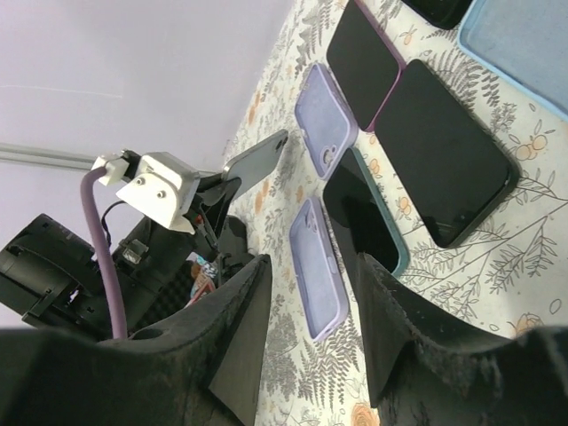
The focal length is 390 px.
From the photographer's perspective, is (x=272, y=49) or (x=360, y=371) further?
(x=272, y=49)

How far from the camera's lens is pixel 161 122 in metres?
0.848

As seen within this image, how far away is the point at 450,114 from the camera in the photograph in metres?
0.251

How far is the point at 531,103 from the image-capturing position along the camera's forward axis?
20.2 cm

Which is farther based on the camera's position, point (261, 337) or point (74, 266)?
point (74, 266)

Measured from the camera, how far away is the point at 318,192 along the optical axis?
1.460ft

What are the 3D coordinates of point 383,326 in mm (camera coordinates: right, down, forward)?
(23, 26, 87)

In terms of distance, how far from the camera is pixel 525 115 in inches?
8.05

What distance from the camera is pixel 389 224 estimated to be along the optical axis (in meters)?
0.304

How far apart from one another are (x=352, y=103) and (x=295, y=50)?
0.237 m

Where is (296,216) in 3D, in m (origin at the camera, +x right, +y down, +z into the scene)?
(0.017, 0.005, 0.482)

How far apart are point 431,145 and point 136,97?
67.1 cm

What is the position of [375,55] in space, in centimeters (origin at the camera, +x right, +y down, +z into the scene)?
(8.4, -14.3, 34.4)

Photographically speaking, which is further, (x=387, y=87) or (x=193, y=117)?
(x=193, y=117)

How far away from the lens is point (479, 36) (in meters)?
0.237

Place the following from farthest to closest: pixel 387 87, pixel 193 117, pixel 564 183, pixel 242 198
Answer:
pixel 193 117
pixel 242 198
pixel 387 87
pixel 564 183

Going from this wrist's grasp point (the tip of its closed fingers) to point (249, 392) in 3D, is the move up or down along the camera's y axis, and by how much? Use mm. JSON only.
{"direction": "down", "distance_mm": 29}

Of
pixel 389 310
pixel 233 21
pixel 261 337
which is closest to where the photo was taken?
pixel 389 310

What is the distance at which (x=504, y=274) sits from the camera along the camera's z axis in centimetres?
20.8

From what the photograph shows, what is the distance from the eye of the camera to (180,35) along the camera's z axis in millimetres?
665

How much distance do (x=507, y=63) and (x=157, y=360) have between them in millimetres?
247

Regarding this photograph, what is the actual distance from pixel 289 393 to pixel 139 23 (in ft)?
1.987

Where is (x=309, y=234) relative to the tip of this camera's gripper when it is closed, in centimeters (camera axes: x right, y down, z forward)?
(1.9, 0.6, 30.4)

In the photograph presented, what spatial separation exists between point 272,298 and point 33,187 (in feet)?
2.131

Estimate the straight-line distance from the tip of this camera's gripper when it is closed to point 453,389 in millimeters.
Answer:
101

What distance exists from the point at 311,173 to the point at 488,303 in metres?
0.285

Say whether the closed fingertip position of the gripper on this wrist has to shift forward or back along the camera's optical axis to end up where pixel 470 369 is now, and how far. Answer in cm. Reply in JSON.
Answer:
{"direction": "back", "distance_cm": 10.6}
